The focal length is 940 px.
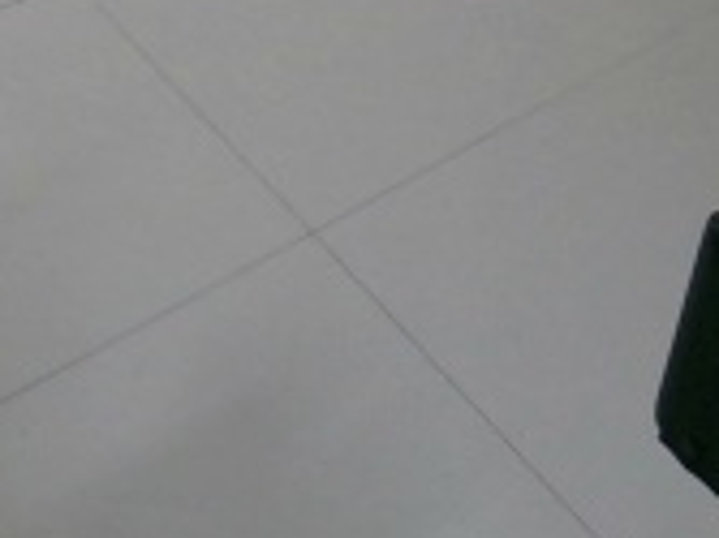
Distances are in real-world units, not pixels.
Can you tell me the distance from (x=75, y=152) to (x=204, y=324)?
51 mm

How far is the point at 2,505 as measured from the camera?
0.15 m

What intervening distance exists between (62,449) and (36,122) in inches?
3.14

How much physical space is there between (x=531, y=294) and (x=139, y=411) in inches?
3.61

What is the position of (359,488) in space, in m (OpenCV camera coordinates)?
(0.000, 0.040, 0.174)

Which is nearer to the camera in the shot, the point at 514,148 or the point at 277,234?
the point at 277,234

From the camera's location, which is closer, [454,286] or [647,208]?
[454,286]

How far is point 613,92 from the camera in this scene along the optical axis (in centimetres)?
26.4

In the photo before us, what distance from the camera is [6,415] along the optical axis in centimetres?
15.9

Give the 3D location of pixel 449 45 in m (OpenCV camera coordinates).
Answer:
(0.022, -0.058, 0.257)

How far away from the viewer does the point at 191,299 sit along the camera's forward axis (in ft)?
0.61

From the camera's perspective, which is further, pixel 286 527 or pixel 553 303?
pixel 553 303

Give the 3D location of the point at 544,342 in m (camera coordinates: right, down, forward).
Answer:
(0.037, 0.016, 0.209)

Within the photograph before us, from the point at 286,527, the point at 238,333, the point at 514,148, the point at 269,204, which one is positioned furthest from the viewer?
the point at 514,148

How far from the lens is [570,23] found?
27.7 cm

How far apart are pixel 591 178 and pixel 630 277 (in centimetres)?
2.8

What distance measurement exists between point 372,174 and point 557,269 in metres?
0.05

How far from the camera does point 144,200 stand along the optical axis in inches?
7.76

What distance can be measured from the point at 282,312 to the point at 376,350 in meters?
0.02

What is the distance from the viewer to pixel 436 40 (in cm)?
25.7

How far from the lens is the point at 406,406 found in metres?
0.19

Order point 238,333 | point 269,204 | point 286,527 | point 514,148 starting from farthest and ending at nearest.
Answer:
point 514,148
point 269,204
point 238,333
point 286,527

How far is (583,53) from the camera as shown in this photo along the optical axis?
0.27 metres
